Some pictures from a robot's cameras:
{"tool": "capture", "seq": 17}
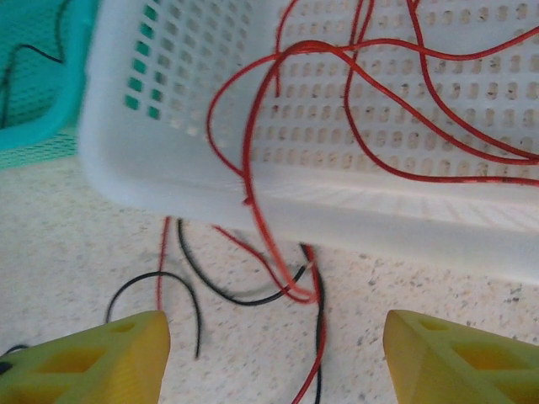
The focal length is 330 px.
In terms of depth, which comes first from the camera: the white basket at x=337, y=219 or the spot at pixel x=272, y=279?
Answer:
The white basket at x=337, y=219
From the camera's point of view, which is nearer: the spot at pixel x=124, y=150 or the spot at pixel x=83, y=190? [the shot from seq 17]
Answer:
The spot at pixel x=124, y=150
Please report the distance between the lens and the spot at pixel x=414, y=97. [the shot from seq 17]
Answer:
8.0 inches
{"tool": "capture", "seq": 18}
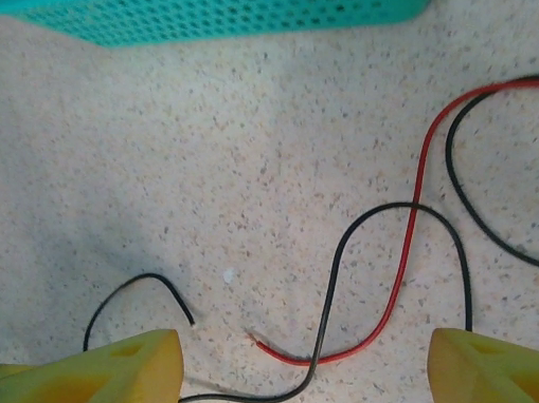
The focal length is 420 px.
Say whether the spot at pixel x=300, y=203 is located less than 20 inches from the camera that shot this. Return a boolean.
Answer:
True
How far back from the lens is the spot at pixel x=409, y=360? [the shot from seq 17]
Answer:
3.1 inches
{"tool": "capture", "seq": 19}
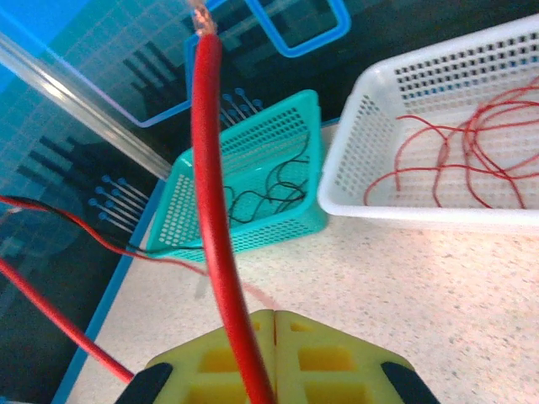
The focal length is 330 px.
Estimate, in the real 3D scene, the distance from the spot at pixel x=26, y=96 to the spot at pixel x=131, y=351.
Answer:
24.2 inches
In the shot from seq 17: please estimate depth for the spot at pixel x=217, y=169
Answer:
8.5 inches
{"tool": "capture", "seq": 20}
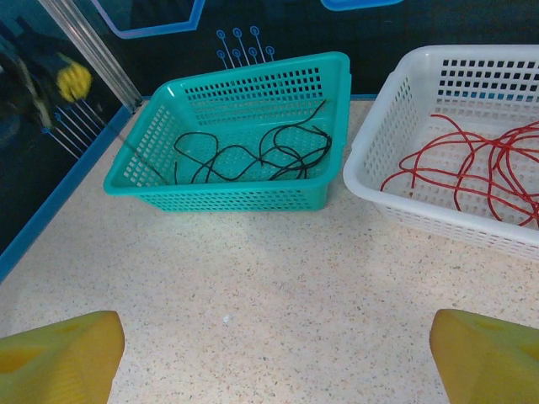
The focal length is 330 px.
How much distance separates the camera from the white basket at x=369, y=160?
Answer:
15.2 inches
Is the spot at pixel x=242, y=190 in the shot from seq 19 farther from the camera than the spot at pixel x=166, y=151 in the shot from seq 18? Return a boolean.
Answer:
True
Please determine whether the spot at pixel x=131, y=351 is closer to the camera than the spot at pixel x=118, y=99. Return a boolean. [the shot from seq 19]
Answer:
True
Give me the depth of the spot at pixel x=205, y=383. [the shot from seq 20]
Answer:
15.1 inches
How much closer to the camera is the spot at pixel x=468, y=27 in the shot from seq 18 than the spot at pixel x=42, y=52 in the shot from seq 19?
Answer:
19.5 inches
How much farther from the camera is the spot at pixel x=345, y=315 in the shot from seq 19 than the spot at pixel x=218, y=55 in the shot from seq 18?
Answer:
4.4 inches
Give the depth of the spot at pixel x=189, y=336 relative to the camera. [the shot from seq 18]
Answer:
10.6 inches
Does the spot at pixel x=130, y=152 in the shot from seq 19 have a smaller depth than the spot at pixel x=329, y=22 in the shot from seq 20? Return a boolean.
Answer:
False
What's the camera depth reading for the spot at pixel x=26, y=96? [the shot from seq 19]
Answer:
29.3 inches
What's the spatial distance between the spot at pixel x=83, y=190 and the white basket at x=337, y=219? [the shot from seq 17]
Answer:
11.0 inches
